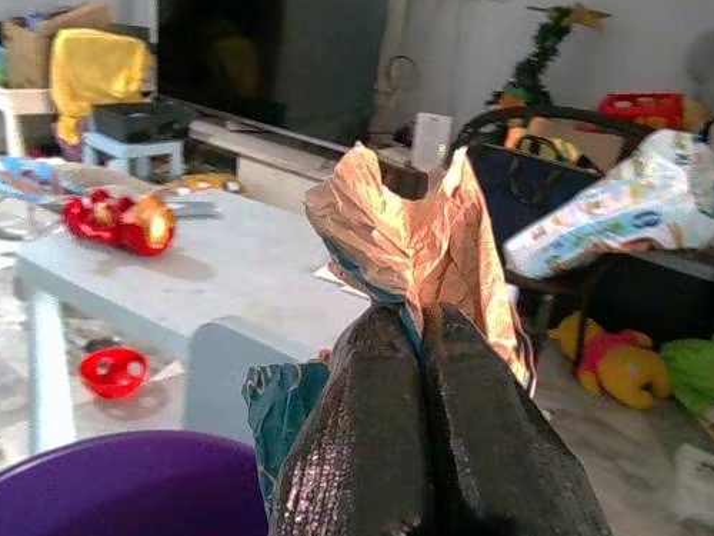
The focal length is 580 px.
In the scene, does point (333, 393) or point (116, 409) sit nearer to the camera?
point (333, 393)

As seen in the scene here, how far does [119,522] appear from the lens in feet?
1.417

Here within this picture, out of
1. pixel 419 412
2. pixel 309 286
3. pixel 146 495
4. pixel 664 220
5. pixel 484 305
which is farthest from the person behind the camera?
pixel 664 220

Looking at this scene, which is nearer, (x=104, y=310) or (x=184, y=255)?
(x=104, y=310)

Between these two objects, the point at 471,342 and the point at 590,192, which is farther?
the point at 590,192

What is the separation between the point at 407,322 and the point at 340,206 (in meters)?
0.035

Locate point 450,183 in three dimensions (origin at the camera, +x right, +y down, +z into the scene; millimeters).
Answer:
(20, -18, 127)

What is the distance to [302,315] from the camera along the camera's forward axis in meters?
0.871

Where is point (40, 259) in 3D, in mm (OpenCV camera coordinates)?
(-498, -13, 909)

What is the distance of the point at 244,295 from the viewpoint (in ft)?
2.946

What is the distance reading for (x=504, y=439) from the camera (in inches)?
2.45

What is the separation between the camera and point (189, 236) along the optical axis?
1045 mm

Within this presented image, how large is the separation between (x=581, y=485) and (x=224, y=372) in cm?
47.8

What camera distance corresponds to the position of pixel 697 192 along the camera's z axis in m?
1.070

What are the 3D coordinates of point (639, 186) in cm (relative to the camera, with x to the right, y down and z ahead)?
(54.7, -15.8, 112.9)

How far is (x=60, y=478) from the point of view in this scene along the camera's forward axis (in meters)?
0.398

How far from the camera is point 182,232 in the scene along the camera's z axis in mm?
1054

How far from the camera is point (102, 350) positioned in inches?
52.19

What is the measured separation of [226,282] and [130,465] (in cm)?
51.5

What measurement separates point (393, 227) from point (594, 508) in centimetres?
6.7

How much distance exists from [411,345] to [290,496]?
3.1 cm

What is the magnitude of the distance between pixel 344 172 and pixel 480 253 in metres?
0.033

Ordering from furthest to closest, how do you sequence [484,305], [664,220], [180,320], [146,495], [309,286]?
[664,220] → [309,286] → [180,320] → [146,495] → [484,305]
